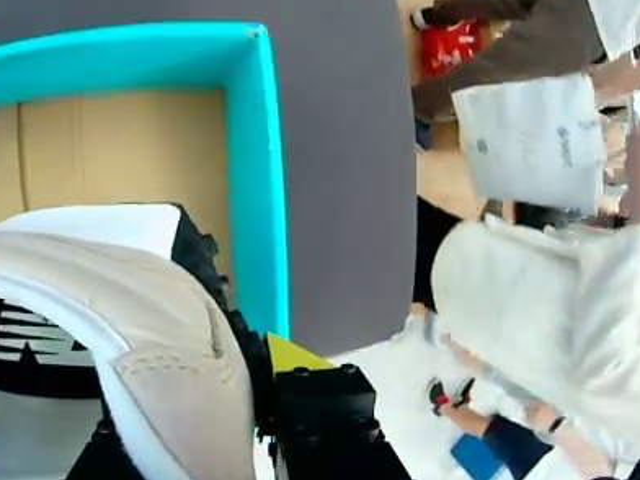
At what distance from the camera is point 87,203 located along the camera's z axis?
27.2 centimetres

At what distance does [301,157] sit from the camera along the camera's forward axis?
36.1 cm

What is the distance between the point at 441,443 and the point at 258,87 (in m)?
2.639

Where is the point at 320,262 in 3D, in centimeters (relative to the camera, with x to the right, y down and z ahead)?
(0.1, 2.5, 39.9)

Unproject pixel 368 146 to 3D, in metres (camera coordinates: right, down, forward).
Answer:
(0.059, -0.108, 0.395)

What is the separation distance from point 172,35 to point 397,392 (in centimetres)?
185.3

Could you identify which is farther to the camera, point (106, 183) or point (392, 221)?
point (392, 221)

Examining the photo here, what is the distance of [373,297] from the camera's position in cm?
44.5

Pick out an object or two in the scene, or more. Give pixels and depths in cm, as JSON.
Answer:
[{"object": "box wall", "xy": [258, 178], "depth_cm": 23.4}]

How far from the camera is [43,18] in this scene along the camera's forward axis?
8.21 inches

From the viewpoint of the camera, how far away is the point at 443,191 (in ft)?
5.006

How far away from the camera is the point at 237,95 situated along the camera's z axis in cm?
25.8

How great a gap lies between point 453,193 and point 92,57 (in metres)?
1.597

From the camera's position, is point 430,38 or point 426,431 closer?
point 430,38

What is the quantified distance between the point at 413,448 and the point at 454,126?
1.910 metres

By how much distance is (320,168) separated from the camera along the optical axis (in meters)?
0.374

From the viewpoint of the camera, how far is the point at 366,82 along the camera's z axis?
0.377 meters

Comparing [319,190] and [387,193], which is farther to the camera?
[387,193]
